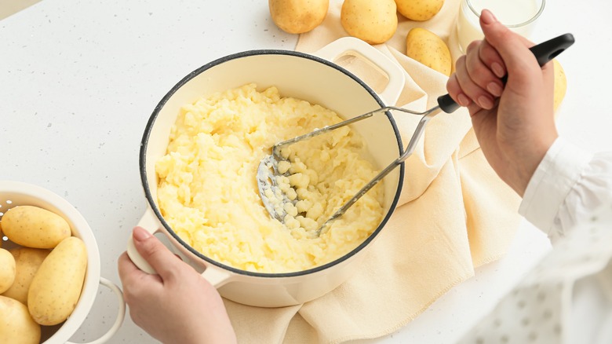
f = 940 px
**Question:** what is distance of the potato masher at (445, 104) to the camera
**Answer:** approx. 775 mm

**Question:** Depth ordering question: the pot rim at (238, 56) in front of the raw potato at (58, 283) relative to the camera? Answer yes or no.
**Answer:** no

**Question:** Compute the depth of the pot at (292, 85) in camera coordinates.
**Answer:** approx. 924 mm

